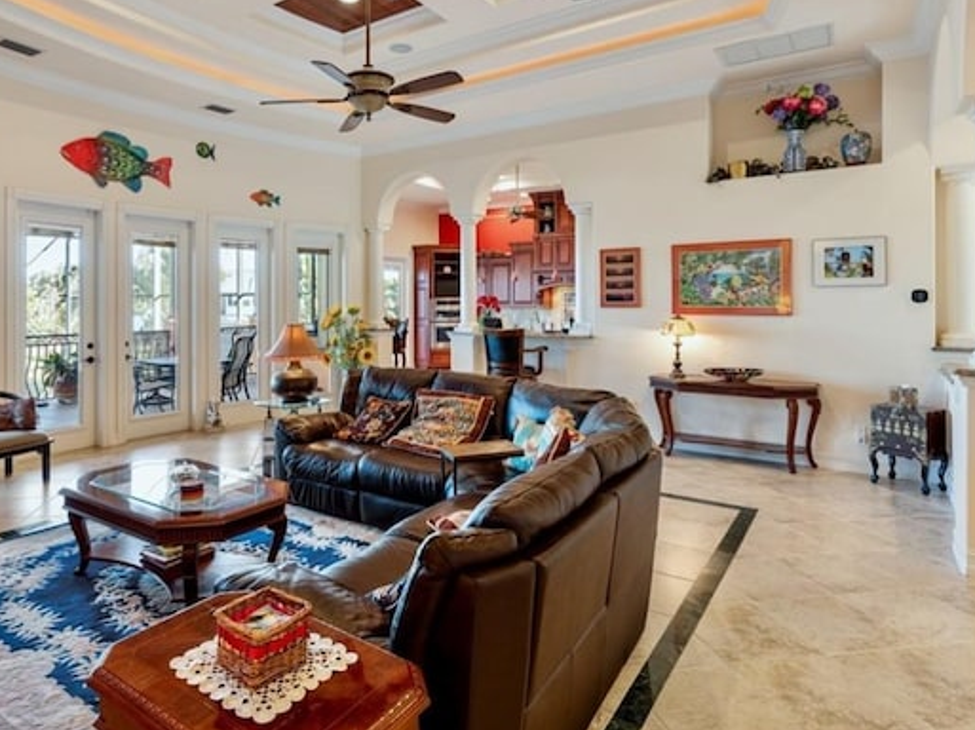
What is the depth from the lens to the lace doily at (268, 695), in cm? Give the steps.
Edges: (170, 669), (358, 656)
True size across the line of sight ≈ 38.1 cm
Size in the image = √((358 - 170)² + (669 - 656)²) = 188 px
Focal length ≈ 650 px
Distance = focal length × true size / size in the image = 650 × 38.1 / 188 = 131.7 cm
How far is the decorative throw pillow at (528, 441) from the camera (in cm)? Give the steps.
Edges: (532, 418), (518, 472)
True size across the line of sight ≈ 30.5 cm
Size in the image = √((532 - 518)² + (472 - 418)²) = 56 px
Distance = focal length × true size / size in the image = 650 × 30.5 / 56 = 354.0 cm
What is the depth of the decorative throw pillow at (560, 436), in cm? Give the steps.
Edges: (558, 407), (539, 465)
True size across the line of sight ≈ 29.5 cm
Size in the image = √((558 - 539)² + (465 - 407)²) = 61 px
Distance = focal length × true size / size in the image = 650 × 29.5 / 61 = 314.3 cm
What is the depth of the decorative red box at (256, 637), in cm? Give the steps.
Edges: (260, 589), (260, 686)
True size across the line of sight ≈ 20.1 cm
Size in the image = 686 - 589 = 97 px
Distance = focal length × true size / size in the image = 650 × 20.1 / 97 = 134.7 cm
